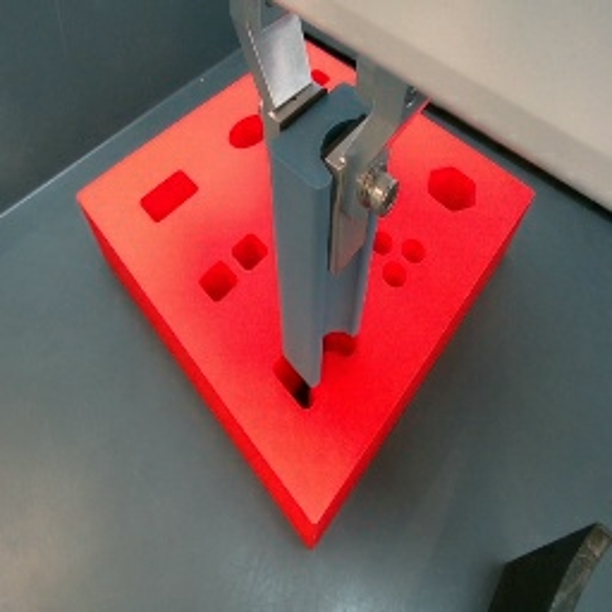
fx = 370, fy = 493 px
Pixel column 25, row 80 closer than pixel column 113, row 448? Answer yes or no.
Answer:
no
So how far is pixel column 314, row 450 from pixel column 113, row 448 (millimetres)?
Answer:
131
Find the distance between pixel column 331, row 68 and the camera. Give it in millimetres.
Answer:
326
